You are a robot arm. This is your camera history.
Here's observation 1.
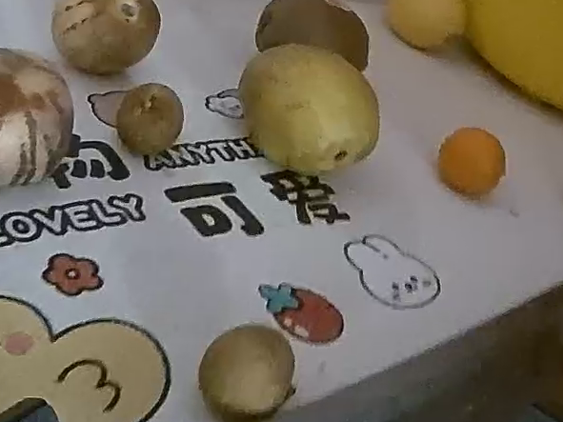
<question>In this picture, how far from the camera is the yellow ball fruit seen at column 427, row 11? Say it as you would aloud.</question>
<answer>forty-nine centimetres</answer>
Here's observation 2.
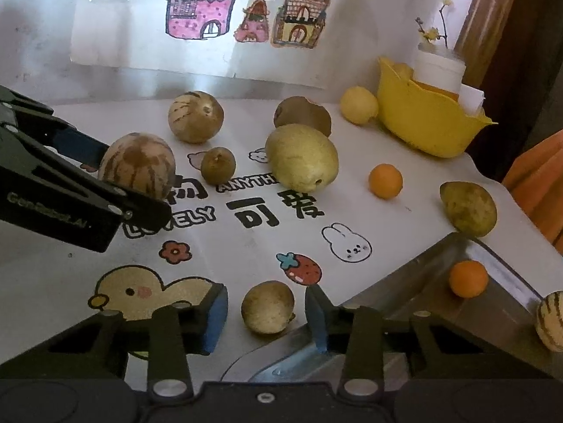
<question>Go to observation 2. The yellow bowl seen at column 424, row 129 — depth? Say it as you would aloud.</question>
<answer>forty-one centimetres</answer>
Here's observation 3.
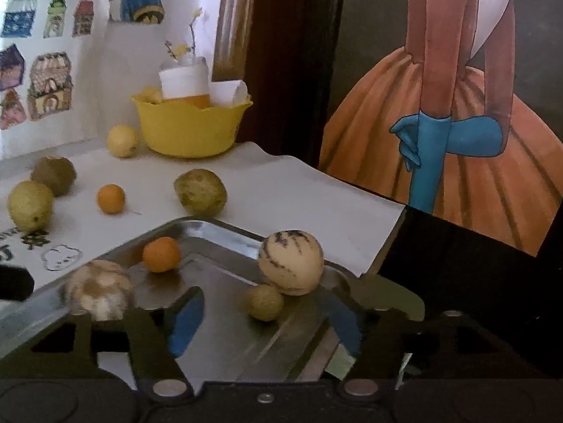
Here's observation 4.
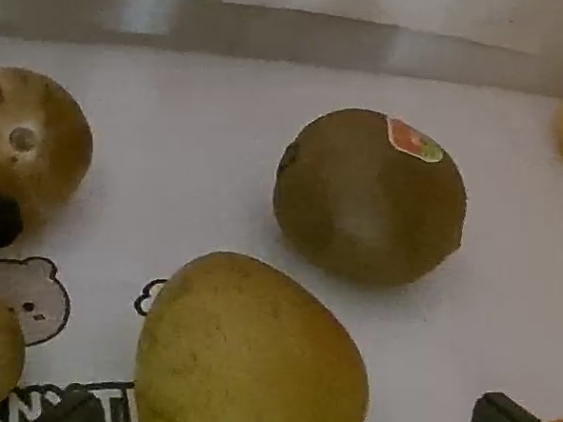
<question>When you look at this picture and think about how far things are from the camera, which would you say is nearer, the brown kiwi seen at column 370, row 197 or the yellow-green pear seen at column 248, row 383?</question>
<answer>the yellow-green pear</answer>
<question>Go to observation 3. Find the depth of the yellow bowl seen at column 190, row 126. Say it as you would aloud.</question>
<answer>forty-seven centimetres</answer>
